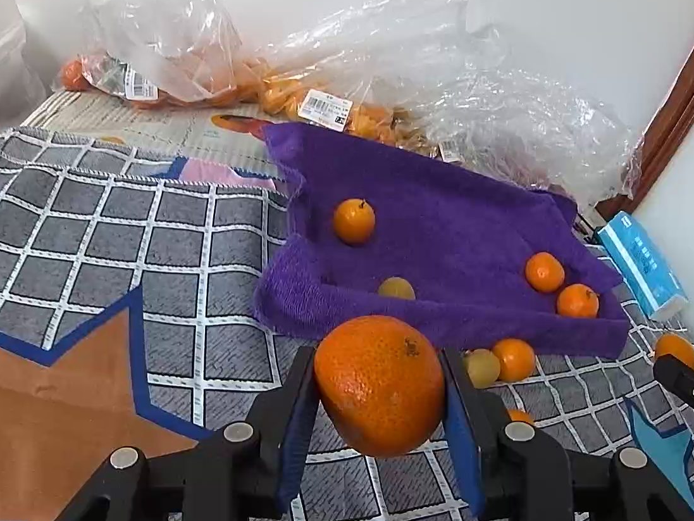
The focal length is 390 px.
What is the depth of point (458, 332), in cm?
24.5
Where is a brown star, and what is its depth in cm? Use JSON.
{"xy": [66, 438], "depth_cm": 11.7}
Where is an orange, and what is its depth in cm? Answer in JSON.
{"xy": [378, 375], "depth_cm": 9.3}
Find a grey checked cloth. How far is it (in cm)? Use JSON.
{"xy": [48, 226], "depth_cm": 18.8}
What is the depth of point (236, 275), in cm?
22.3
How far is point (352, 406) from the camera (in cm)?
9.1
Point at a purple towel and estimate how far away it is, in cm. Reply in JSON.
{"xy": [459, 232], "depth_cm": 37.3}
